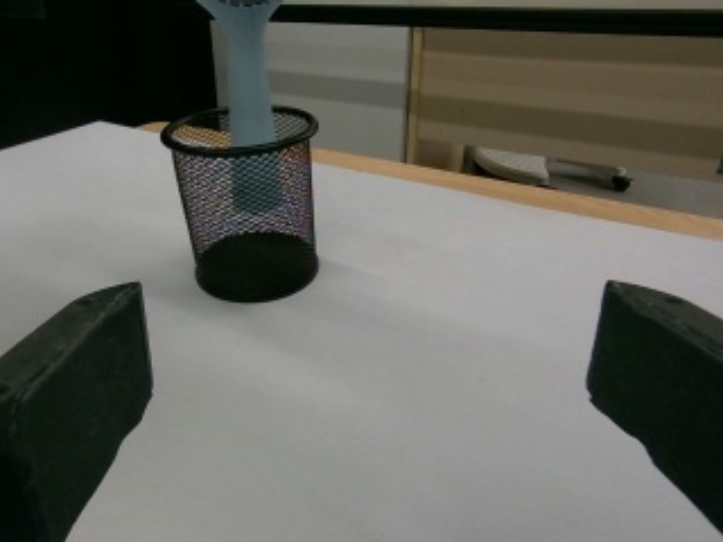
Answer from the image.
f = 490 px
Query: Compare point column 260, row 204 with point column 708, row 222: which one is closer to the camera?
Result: point column 260, row 204
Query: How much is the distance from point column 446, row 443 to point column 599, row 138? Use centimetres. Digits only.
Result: 133.9
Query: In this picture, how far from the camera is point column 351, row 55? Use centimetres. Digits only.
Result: 149.6
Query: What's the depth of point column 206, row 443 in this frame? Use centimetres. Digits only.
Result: 20.9
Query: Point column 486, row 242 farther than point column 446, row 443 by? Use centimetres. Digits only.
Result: 15.7
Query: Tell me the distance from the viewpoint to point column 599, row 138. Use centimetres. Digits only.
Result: 133.9
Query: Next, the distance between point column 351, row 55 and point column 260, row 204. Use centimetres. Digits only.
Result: 137.5
